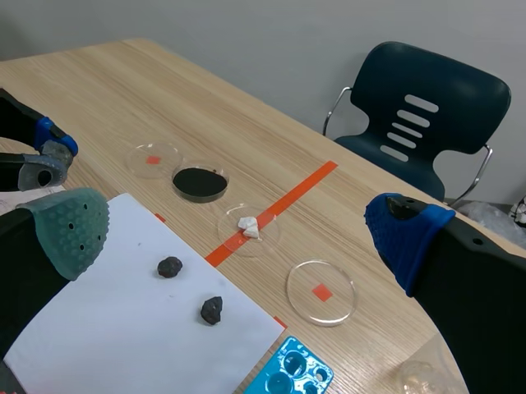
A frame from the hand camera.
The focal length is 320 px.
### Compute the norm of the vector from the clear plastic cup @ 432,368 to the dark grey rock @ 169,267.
30.4 centimetres.

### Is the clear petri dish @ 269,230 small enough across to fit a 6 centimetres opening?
Nope.

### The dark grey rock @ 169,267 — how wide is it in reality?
2.7 centimetres.

